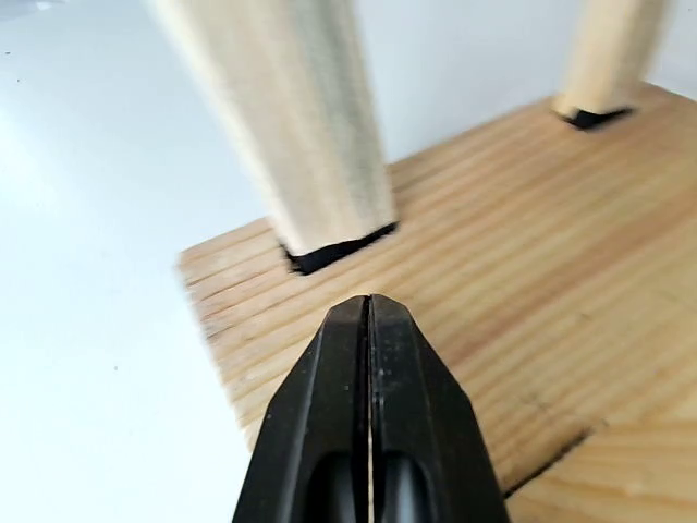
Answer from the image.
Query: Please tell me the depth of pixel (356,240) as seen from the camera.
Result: Maybe 12.7 cm.
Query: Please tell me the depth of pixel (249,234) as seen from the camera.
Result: Maybe 13.3 cm.
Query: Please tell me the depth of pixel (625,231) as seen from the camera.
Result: Maybe 12.2 cm.
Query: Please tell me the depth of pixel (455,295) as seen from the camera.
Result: Maybe 10.9 cm.
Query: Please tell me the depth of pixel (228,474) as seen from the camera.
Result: Maybe 9.1 cm.
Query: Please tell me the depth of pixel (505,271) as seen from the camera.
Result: Maybe 11.5 cm.
